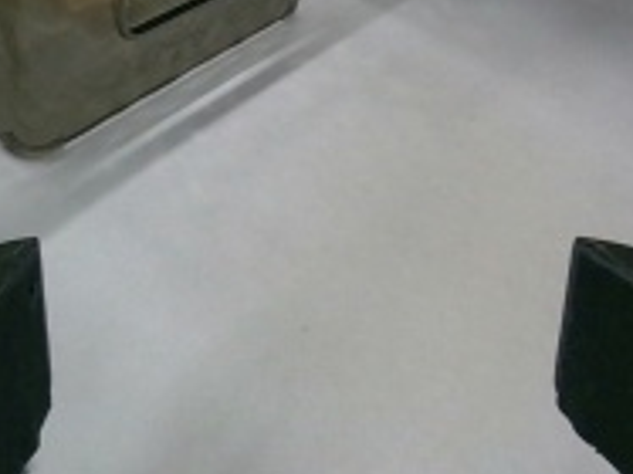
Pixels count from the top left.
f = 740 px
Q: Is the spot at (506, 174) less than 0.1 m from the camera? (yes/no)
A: No
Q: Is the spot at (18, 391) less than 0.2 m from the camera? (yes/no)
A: Yes
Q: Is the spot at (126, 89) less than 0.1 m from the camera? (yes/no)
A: No
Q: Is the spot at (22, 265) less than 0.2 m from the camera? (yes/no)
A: Yes
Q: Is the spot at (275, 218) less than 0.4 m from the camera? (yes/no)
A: Yes
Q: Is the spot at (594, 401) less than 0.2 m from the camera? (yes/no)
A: Yes
